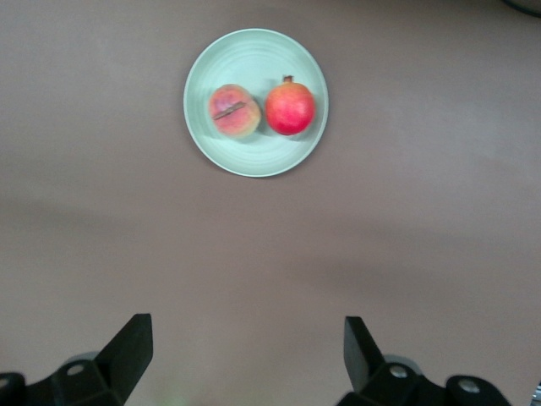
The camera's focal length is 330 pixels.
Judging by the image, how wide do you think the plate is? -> about 9.0 inches
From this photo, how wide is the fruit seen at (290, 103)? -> about 3.0 inches
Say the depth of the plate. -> about 20.4 inches
